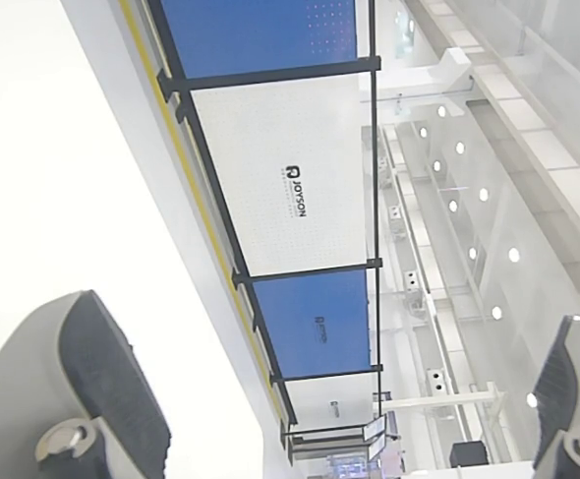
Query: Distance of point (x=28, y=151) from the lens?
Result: 0.32 meters.
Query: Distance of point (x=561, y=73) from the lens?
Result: 3.87 meters.
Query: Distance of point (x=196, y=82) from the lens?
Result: 1.35 meters.
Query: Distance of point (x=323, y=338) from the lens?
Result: 2.14 meters.
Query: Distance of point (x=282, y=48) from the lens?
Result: 1.26 meters.
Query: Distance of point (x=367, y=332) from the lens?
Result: 2.07 meters.
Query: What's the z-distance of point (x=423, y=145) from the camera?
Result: 5.77 meters.
